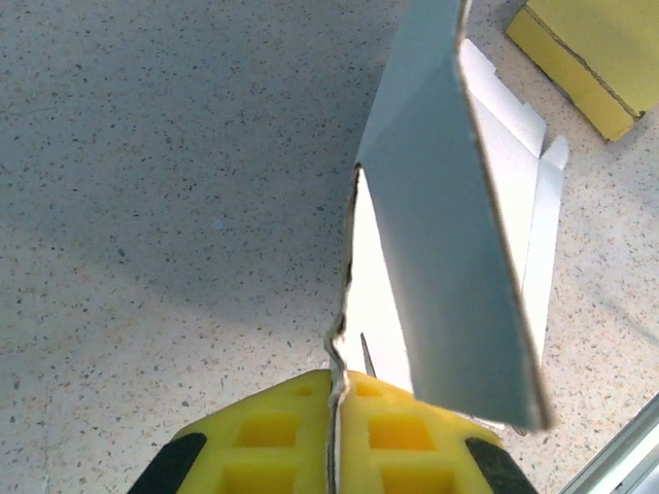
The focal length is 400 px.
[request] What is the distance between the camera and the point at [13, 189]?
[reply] 0.258 m, roughly.
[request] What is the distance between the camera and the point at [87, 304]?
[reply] 0.250 m, roughly.
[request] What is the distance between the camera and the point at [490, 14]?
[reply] 0.361 m, roughly.
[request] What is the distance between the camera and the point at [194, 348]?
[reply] 0.254 m, roughly.
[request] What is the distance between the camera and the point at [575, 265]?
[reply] 0.315 m, roughly.
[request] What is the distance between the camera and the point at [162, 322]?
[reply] 0.255 m, roughly.
